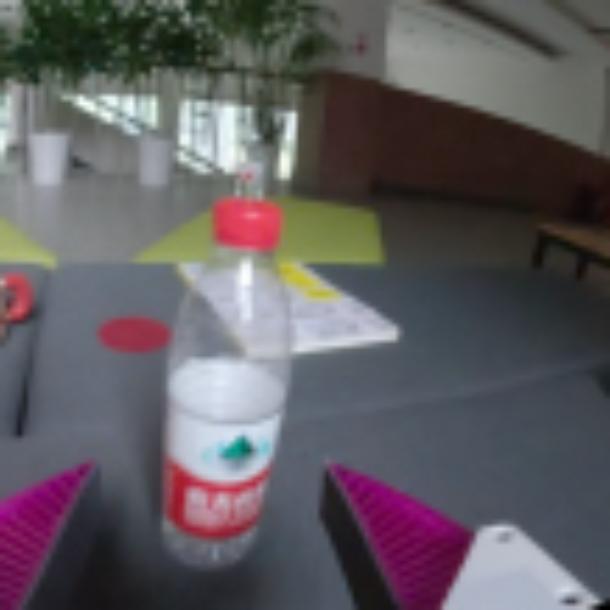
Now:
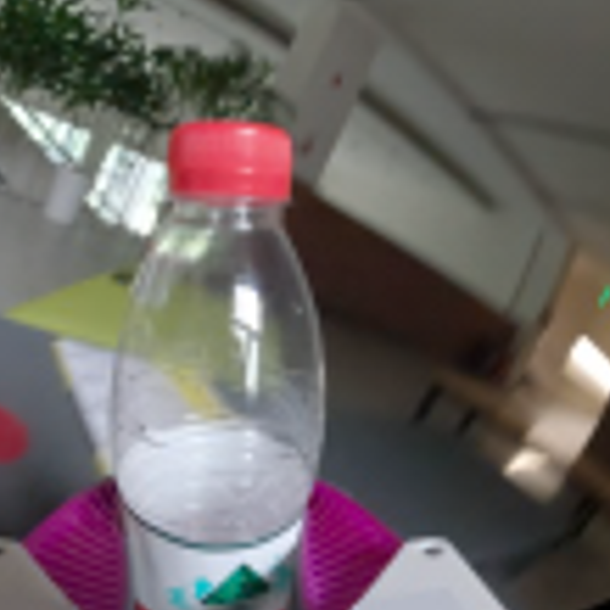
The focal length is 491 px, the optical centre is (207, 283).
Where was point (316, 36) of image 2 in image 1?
out of view
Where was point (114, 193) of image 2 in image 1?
[199, 144]
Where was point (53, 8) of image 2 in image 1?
[76, 1]
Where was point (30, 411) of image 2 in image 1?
[169, 316]
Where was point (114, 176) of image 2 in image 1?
[193, 129]
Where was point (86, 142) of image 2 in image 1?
[156, 107]
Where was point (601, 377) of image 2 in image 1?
out of view
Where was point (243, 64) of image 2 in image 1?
out of view
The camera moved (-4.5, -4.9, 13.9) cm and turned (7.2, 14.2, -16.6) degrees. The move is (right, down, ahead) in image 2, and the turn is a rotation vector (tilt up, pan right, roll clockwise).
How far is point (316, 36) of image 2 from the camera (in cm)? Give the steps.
Same point in image 1: out of view, so can't triangulate
Depth by eye ≈ 431.6 cm
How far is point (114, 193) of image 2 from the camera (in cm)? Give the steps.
Same point in image 1: (199, 144)
Lens distortion: small
Corrected for the turn = (199, 144) rotated by (-7.2, -14.2, 16.6) degrees = (110, 191)
Disparity in x = 110 - 114 = -4 px, too small to triangulate
Depth by eye ≈ 524.4 cm
